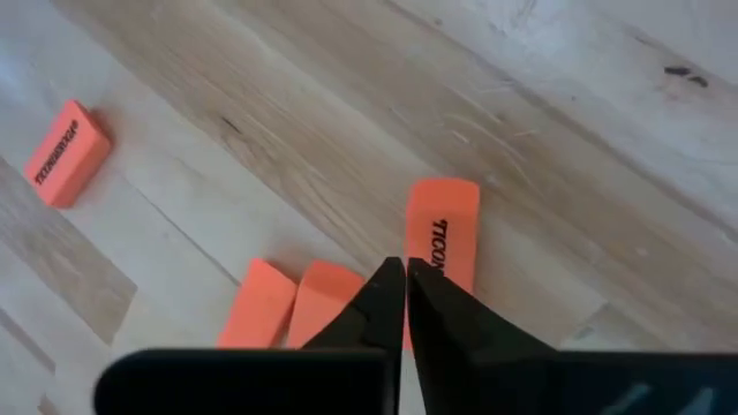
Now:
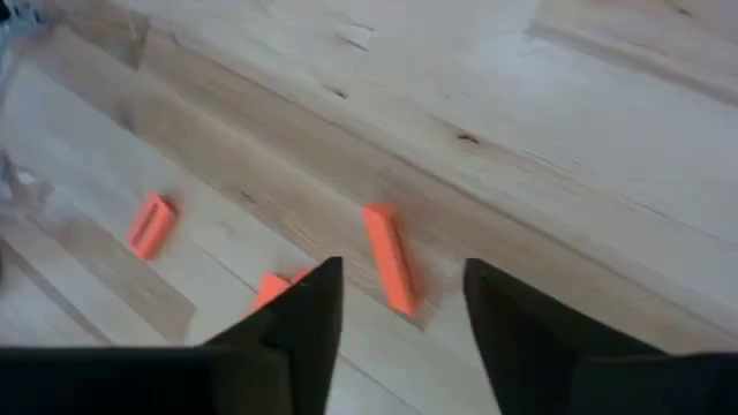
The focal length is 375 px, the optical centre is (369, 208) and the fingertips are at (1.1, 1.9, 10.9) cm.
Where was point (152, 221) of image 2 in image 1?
[70, 148]
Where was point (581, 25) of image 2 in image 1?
out of view
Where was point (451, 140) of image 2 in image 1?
[651, 74]
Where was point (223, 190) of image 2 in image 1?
[191, 113]
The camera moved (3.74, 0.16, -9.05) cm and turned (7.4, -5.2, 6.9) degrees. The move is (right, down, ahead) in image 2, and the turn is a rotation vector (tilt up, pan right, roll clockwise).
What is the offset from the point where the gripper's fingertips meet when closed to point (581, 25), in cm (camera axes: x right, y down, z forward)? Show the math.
Match in image 1: out of view, so can't triangulate
Depth ~ 15.8 cm
Right of the camera ~ 9.1 cm
Down from the camera ~ -7.8 cm
From the fingertips = (right, down, depth) - fingertips = (9.1, -7.8, 15.8) - (1.1, 1.9, 10.9) = (8.0, -9.7, 4.9) cm
Between the fingers? no
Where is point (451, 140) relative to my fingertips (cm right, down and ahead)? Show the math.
Match in image 1: (651, 74)
Lens distortion: small
Without the rotation = (651, 74) rotated by (-7.4, 5.2, -6.9) degrees = (677, 83)
Shift in x = 677 - 451 = 226 px
Pixels from centre = 677 - 369 = 308 px
Depth = (focal length * move right - pixels from centre * move ahead) / shift = (375 * 3.74 - 308 * (-9.05)) / 226 = (1402.5 - (-2787.4)) / 226 = 4189.9 / 226 = 18.5 cm
Right of the camera = (x - centre x) * depth / focal length = (451 - 369) * 18.5 / 375 = 4.0 cm
Down from the camera = (y - centre y) * depth / focal length = (140 - 208) * 18.5 / 375 = -3.4 cm
From the fingertips = (right, down, depth) - fingertips = (4.0, -3.4, 18.5) - (1.1, 1.9, 10.9) = (2.9, -5.3, 7.6) cm
Between the fingers? no
